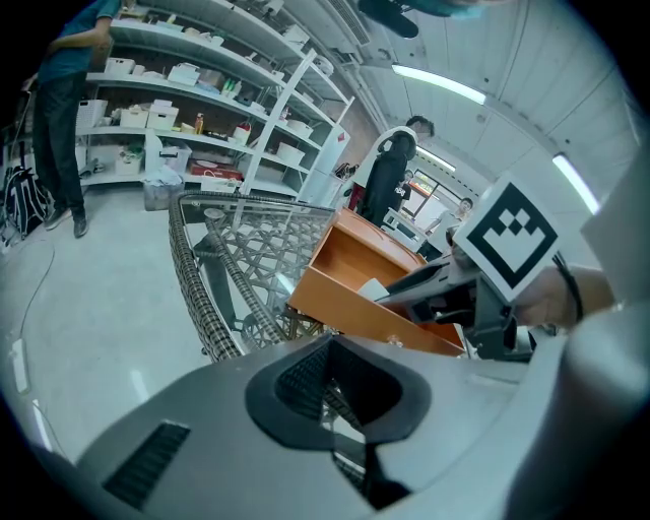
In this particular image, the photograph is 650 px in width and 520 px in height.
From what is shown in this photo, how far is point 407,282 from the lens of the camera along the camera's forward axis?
190 millimetres

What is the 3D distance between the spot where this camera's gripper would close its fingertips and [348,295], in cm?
3.5

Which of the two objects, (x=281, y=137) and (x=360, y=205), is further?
(x=281, y=137)

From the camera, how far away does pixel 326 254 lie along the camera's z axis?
270 millimetres

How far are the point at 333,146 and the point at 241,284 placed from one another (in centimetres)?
288.8

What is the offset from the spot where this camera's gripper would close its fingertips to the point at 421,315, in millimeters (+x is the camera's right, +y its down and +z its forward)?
(78, -2, 14)

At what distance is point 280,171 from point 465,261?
310.6cm

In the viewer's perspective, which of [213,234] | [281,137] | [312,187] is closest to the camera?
[213,234]

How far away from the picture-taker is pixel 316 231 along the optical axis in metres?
0.381

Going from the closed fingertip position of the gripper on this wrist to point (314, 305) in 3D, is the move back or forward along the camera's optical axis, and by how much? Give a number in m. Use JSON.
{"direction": "forward", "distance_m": 0.039}

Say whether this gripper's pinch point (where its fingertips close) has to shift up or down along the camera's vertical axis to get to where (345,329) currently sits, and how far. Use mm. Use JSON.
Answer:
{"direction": "down", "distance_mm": 23}

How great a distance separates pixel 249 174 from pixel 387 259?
2.045m

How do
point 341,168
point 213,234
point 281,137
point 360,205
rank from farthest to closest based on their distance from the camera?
point 341,168 > point 281,137 > point 360,205 > point 213,234

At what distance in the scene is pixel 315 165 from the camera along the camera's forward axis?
228.0 cm

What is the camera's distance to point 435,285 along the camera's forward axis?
119mm

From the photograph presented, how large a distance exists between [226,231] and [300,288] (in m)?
0.157

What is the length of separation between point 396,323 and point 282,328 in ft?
0.380

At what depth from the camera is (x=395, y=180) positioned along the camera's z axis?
648 mm

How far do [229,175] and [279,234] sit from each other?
1.918 meters

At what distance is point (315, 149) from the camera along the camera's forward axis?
7.155 feet

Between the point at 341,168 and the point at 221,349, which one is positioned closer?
the point at 221,349

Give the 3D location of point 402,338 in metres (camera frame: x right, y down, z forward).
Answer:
(0.084, 0.089, 0.152)

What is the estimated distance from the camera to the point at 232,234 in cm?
20.8

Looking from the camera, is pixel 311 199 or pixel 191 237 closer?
pixel 191 237

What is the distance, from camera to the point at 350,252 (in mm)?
264

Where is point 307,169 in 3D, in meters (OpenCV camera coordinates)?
(-0.351, -1.509, 2.335)

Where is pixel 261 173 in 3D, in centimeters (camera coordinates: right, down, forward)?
(-113.3, -146.7, 228.8)
